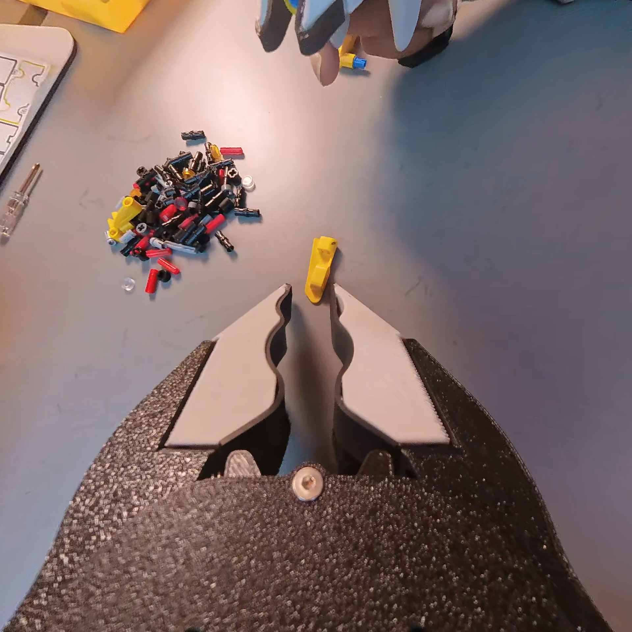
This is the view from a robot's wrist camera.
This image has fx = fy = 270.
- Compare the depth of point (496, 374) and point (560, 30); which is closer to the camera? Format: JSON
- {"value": "point (496, 374)"}
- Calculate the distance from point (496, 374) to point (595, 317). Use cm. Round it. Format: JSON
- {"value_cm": 6}
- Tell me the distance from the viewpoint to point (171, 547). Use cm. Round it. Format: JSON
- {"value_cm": 4}
